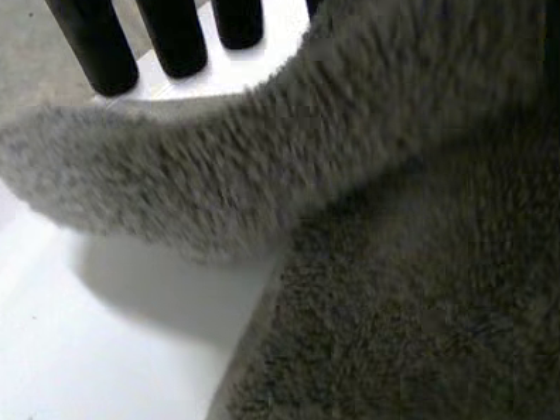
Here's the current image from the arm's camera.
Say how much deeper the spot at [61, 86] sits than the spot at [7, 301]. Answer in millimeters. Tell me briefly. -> About 177 millimetres.
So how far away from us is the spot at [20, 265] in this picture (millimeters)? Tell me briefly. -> Roughly 385 millimetres.
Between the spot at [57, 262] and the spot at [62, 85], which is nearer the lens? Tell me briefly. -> The spot at [57, 262] is closest.
